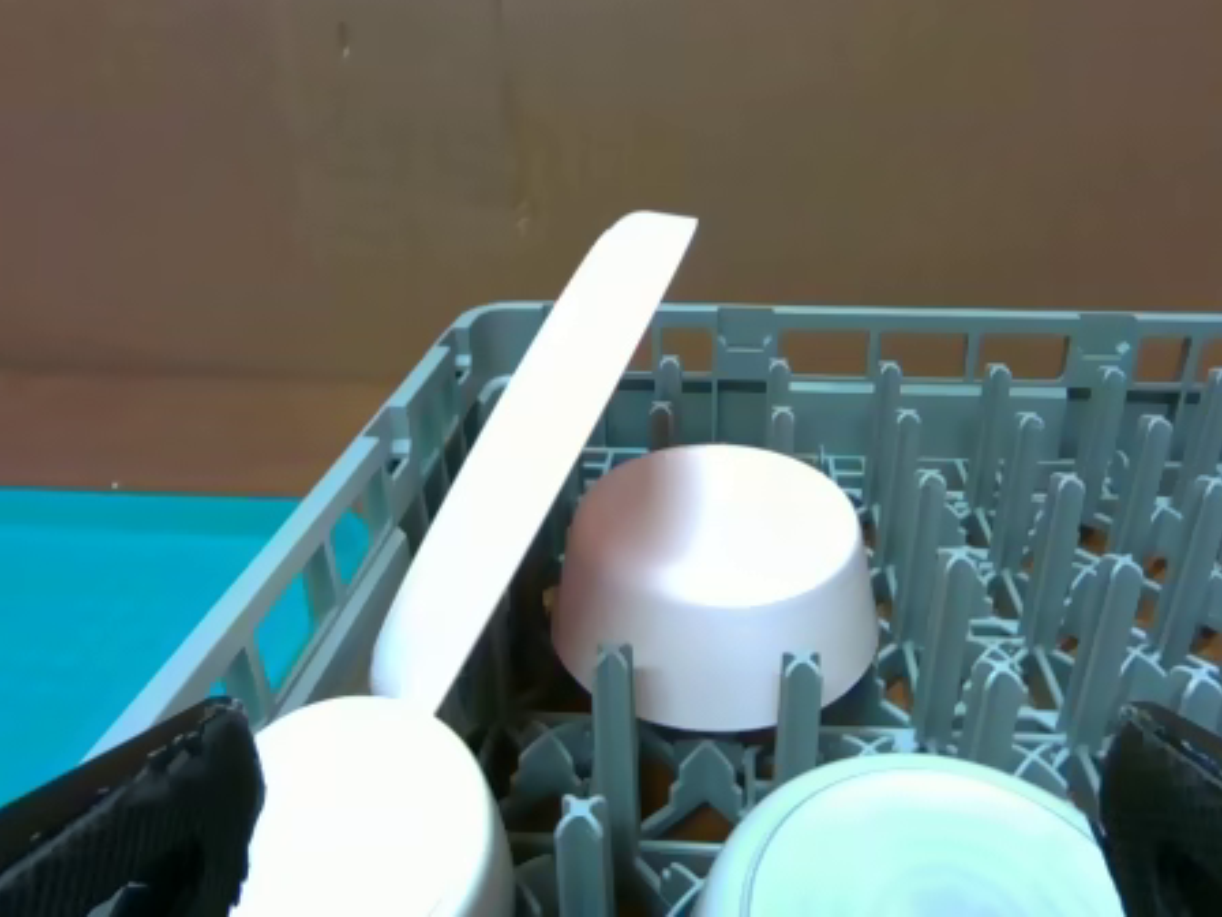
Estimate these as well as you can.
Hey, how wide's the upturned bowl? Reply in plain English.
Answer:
The upturned bowl is approximately 0.105 metres in width.
